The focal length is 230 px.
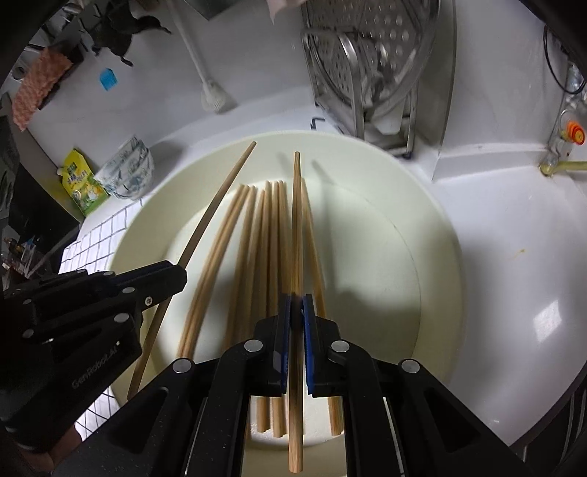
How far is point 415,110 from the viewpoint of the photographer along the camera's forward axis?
0.202 m

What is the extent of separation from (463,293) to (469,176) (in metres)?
0.227

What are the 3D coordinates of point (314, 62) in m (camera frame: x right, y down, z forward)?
(0.033, -0.314, 0.280)

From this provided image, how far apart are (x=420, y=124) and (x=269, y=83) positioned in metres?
0.286

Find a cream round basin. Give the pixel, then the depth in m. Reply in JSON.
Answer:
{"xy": [404, 176], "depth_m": 0.149}

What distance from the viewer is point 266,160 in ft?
0.745

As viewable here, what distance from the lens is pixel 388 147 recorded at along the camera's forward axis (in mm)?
249

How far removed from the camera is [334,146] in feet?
0.619

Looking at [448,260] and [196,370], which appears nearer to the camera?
[196,370]

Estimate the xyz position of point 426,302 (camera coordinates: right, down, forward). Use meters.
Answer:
(0.097, 0.038, 0.143)

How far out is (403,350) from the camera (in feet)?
0.455

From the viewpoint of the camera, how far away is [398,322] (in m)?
0.149

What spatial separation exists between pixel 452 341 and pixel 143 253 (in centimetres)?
27.8

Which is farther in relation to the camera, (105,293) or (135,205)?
(135,205)

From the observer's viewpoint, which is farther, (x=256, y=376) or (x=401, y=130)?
(x=401, y=130)

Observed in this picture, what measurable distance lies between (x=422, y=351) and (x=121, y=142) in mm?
614

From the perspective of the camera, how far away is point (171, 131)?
0.377 m

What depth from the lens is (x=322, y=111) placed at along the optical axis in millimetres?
363
